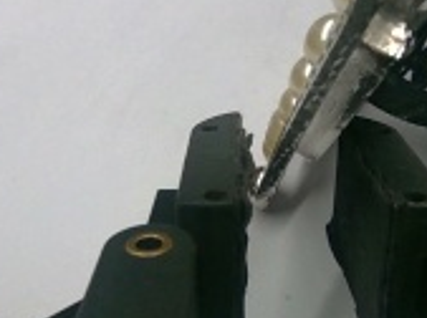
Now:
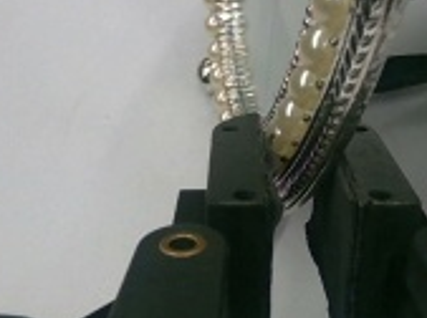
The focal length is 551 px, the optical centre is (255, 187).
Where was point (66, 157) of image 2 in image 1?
[118, 150]
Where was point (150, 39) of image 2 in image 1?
[213, 39]
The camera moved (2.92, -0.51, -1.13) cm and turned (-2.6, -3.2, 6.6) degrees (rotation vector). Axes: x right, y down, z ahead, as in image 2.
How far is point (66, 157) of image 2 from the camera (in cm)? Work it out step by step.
In image 1: (118, 150)
Lens distortion: small
Without the rotation = (118, 150) rotated by (2.6, 3.2, -6.6) degrees = (145, 140)
Parallax in x = 145 - 66 = 79 px
Pixels from centre = 145 - 255 = -110 px
Depth = (focal length · move right - pixels from centre · move ahead) / parallax = (551 · 2.92 - (-110) · (-1.13)) / 79 = (1608.92 - 124.3) / 79 = 1484.62 / 79 = 18.8 cm
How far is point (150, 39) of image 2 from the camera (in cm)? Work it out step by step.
In image 1: (213, 39)
Lens distortion: small
Without the rotation = (213, 39) rotated by (2.6, 3.2, -6.6) degrees = (225, 17)
Parallax in x = 225 - 150 = 75 px
Pixels from centre = 225 - 255 = -30 px
Depth = (focal length · move right - pixels from centre · move ahead) / parallax = (551 · 2.92 - (-30) · (-1.13)) / 75 = (1608.92 - 33.9) / 75 = 1575.02 / 75 = 21.0 cm
